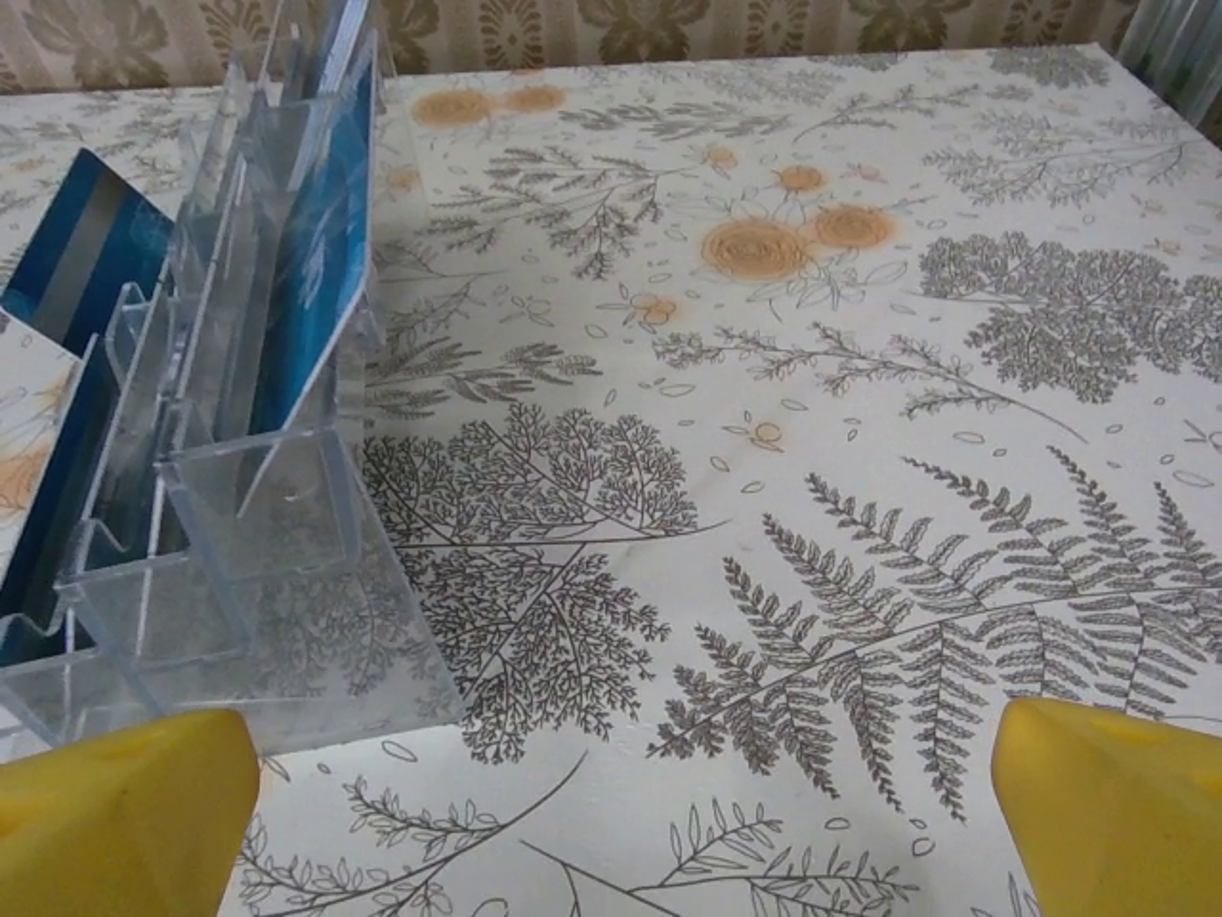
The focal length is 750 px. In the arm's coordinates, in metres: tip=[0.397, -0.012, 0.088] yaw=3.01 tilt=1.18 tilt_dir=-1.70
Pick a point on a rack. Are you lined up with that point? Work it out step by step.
Rack: at (230, 554)
Spot straight below the gripper: (635, 884)
Offset right in the image ≈ -0.059 m
Offset up in the image ≈ 0.029 m
Image right, in the arm's axes = (cos(yaw), sin(yaw)) = (cos(3.01), sin(3.01)) = (-0.991, 0.131)
Image up, in the arm's axes = (-sin(yaw), cos(yaw)) = (-0.131, -0.991)
Move = offset right × image right + offset up × image up = -0.059 × (-0.991, 0.131) + 0.029 × (-0.131, -0.991) = (0.055, -0.036) m
Goal = tip + move = (0.397, -0.012) + (0.055, -0.036) = (0.452, -0.048) m
Length of the move = √(0.055² + (-0.036)²) = 0.066 m
Lined up (within 0.02 m)? 0.066 ≥ 0.02, so no
